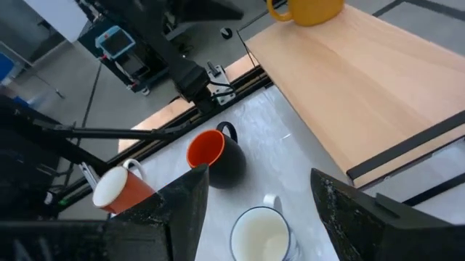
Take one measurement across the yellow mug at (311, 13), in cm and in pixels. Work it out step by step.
True size ≈ 12.6 cm
Opposite edges: (270, 13), (338, 13)
Size in pixels = 338 - 270 = 68 px
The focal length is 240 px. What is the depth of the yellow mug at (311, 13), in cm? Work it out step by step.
Depth = focal length * true size / size in pixels = 240 * 12.6 / 68 = 44.5 cm
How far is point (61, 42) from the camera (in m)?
5.109
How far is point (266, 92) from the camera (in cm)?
62.4
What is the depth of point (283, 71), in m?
0.412
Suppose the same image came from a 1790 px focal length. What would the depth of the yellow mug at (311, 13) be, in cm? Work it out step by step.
Depth = focal length * true size / size in pixels = 1790 * 12.6 / 68 = 331.7 cm
